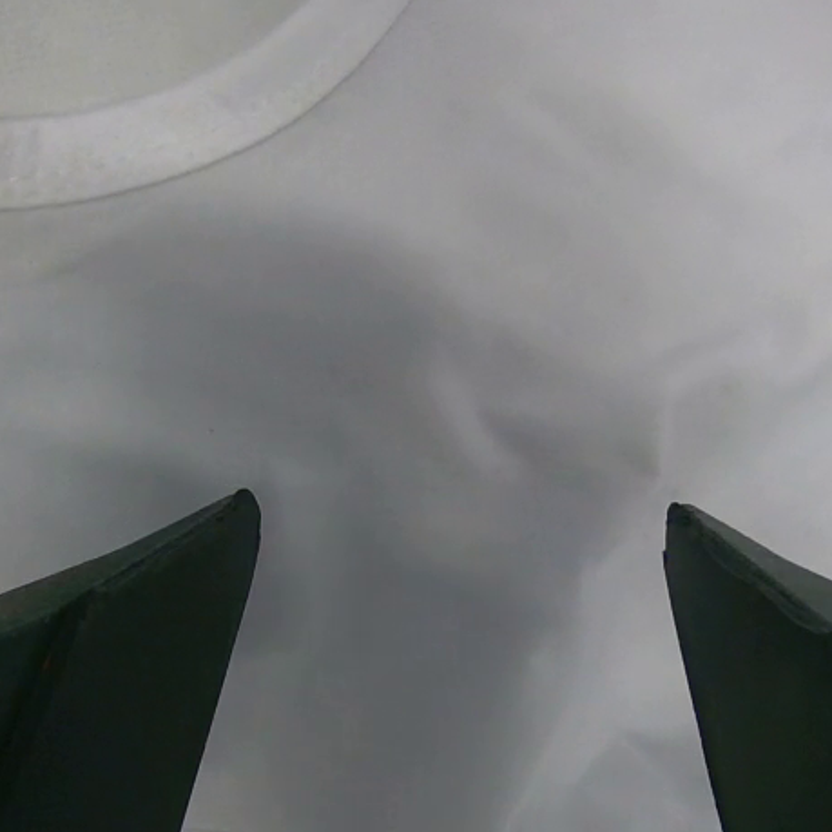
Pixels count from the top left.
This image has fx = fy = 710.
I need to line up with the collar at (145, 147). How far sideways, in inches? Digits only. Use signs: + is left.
+2.3
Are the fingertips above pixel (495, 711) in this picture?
yes
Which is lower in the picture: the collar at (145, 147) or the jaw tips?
the jaw tips
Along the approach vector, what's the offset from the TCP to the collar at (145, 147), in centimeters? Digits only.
4.2
